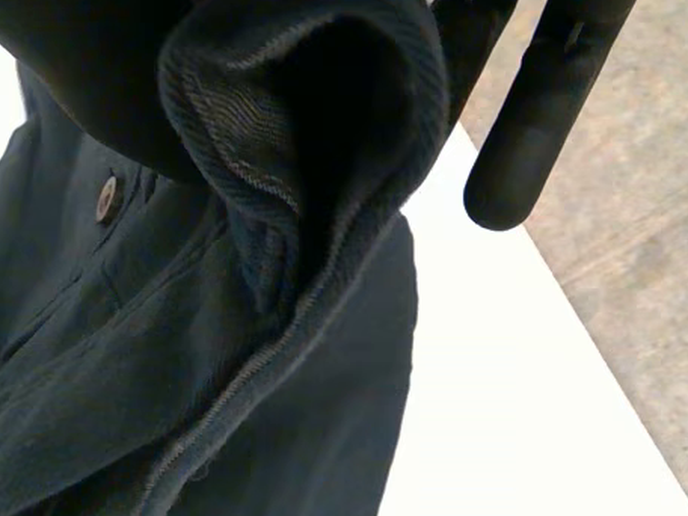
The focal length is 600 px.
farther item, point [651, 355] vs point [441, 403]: Point [651, 355]
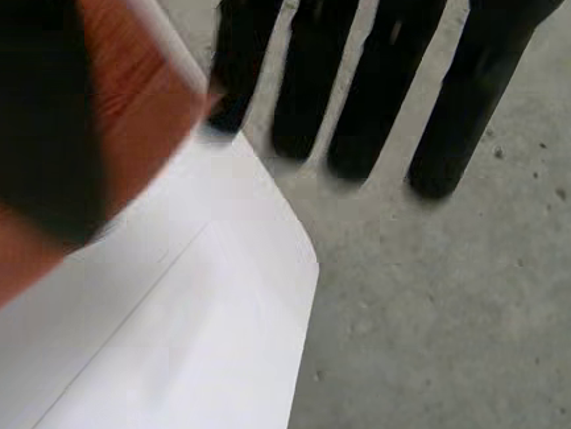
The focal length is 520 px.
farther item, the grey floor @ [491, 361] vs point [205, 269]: The grey floor @ [491, 361]
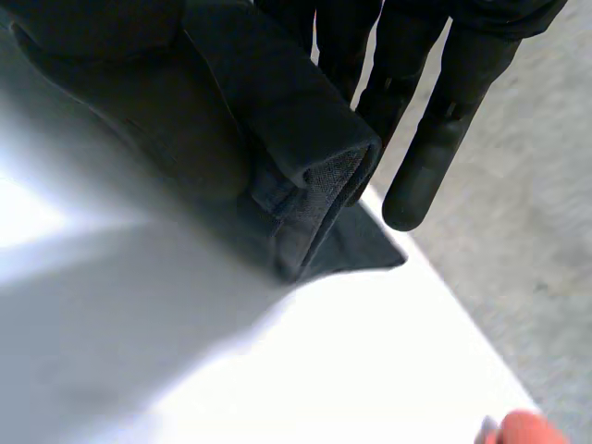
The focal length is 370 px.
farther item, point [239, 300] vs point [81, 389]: Point [239, 300]
